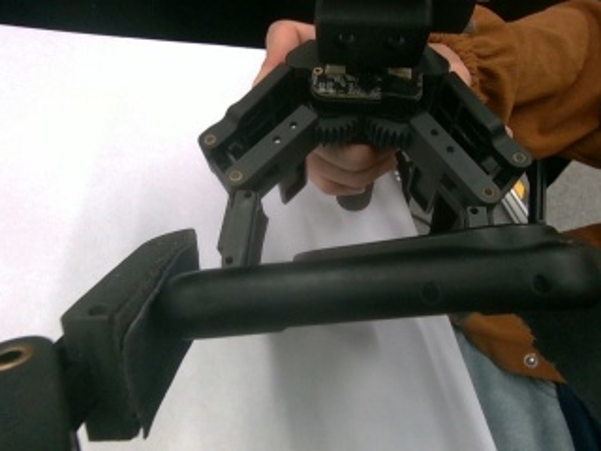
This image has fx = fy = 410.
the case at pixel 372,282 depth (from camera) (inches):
2.8
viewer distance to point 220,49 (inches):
17.3
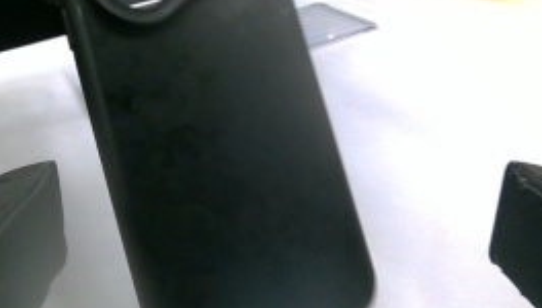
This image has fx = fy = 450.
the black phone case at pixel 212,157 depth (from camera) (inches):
4.8
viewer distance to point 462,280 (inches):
7.3
